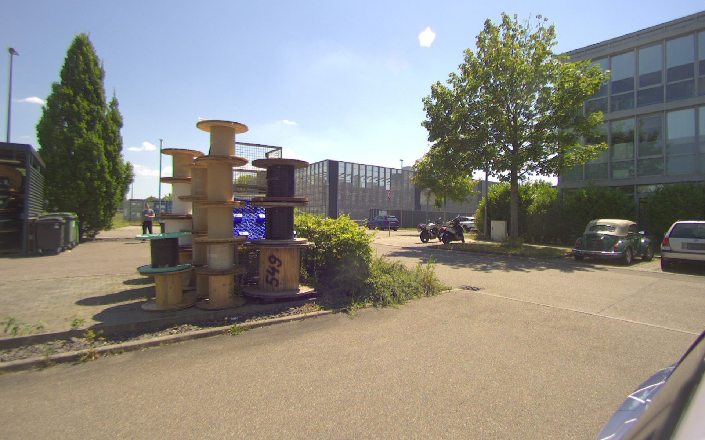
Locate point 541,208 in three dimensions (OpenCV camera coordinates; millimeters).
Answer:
(10214, -350, 19213)

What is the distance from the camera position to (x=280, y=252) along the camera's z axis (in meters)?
6.13

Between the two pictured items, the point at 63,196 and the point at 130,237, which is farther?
the point at 130,237

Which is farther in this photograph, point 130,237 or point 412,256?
point 130,237

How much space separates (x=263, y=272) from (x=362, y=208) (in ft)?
158

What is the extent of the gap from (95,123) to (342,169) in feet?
121

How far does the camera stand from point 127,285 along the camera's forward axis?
725cm

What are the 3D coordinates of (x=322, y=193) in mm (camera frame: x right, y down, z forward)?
(-3574, -3021, 51795)

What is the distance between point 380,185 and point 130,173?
34.5 metres

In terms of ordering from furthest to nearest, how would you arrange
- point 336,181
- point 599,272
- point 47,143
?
point 336,181 > point 47,143 > point 599,272

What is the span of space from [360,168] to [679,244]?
44.7m

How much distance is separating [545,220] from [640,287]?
11668 mm

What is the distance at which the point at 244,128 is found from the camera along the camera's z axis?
19.8 feet

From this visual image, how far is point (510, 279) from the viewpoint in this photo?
8715 millimetres

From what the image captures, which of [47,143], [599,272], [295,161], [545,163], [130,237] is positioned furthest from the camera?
[130,237]

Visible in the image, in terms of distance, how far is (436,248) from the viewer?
15675 millimetres

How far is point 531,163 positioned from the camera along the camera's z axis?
599 inches

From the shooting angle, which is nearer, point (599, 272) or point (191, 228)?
point (191, 228)

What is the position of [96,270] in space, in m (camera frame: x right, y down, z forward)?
(-6.24, 1.31, 9.05)

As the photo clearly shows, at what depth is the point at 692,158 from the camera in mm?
17983

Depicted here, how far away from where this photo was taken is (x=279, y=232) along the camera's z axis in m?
6.22

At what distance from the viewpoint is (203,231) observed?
242 inches

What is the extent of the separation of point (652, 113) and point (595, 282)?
16.4 metres
